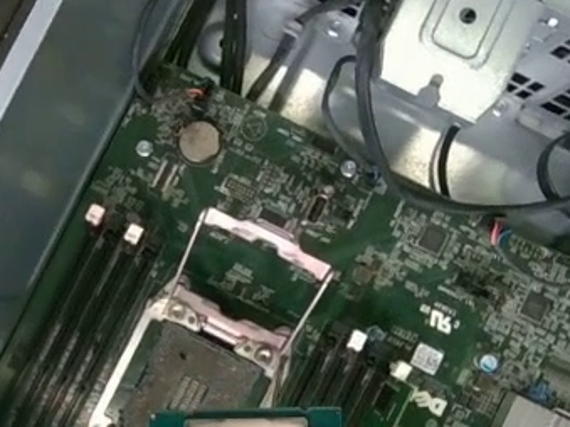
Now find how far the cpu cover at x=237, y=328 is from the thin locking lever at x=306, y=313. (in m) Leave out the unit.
0.034

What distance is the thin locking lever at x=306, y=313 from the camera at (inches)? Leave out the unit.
12.7

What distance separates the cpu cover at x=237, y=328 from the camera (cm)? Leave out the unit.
31.3

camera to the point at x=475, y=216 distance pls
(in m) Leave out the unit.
0.336

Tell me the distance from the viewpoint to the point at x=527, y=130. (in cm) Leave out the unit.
35.7

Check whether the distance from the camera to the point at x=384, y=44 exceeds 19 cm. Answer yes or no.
Yes.

